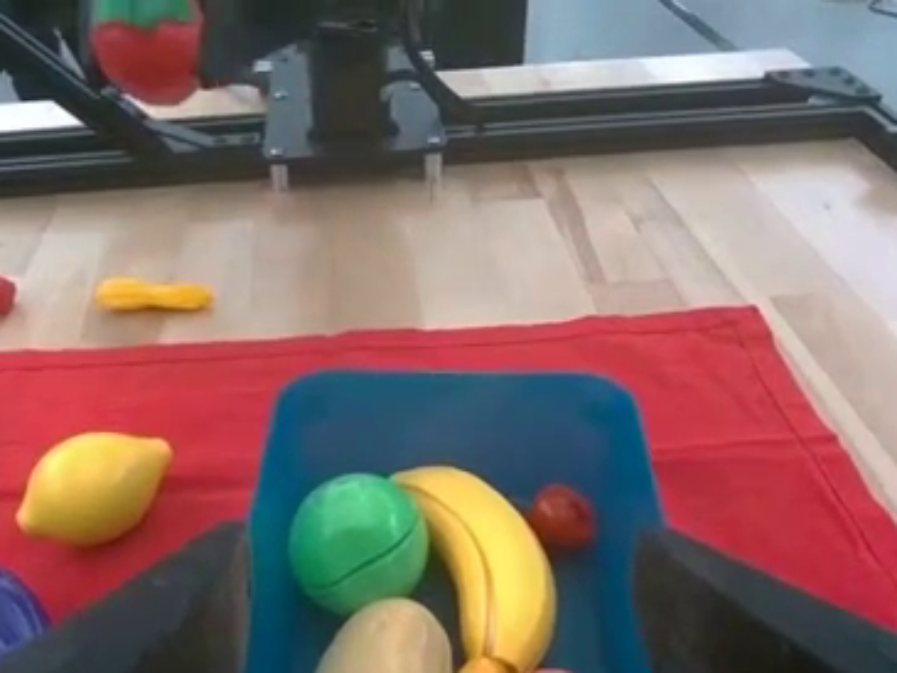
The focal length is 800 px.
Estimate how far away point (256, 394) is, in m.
0.386
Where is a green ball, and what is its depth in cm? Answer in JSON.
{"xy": [357, 531], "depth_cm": 26.2}
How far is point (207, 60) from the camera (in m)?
0.303
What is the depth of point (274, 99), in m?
0.579
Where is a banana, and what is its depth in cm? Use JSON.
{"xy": [482, 536], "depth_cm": 27.5}
